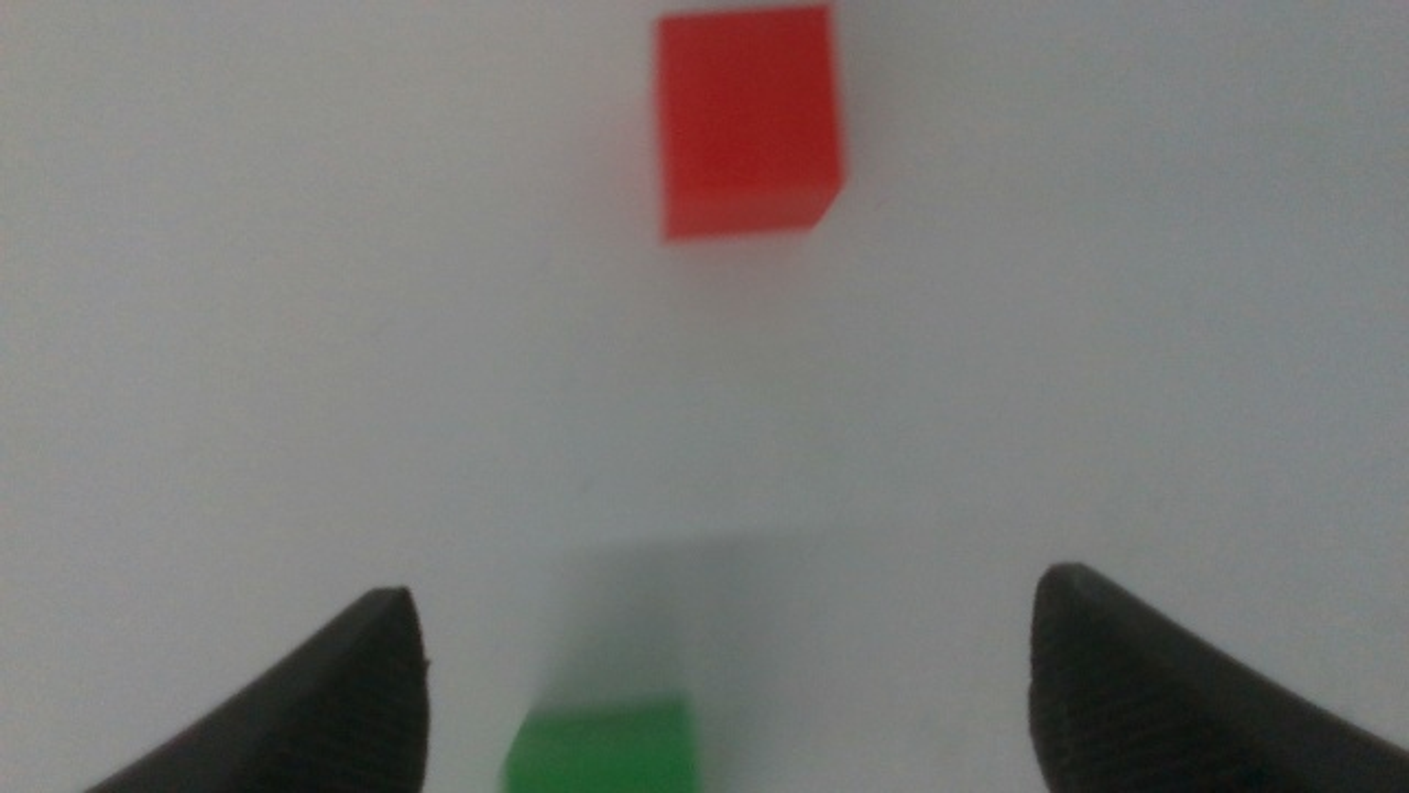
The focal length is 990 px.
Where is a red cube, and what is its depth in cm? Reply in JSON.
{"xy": [749, 115], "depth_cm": 27.1}
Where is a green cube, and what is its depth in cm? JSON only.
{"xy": [599, 745], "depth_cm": 27.7}
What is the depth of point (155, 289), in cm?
31.3
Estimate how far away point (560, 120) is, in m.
0.327
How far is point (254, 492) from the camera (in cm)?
30.8
